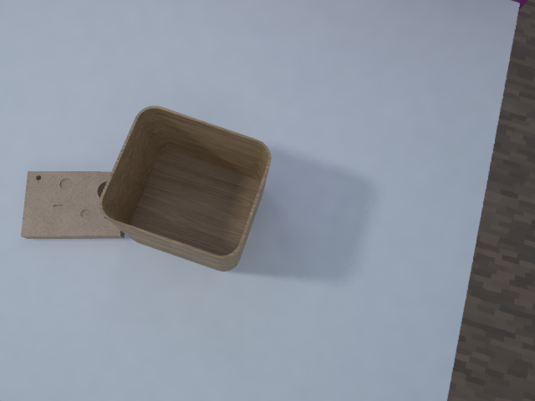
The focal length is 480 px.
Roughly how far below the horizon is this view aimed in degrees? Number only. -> 76
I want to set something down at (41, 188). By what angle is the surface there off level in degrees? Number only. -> 0
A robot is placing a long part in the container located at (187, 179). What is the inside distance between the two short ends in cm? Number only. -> 22.5
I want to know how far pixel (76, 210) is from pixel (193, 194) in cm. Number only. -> 22.6
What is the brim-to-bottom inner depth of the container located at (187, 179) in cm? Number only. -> 21.0
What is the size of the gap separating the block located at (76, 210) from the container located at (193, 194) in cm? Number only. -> 0.6
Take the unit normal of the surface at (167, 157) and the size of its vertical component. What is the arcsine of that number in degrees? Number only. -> 89
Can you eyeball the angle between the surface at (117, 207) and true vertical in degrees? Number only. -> 0
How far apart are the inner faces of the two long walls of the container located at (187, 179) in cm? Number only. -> 19.7
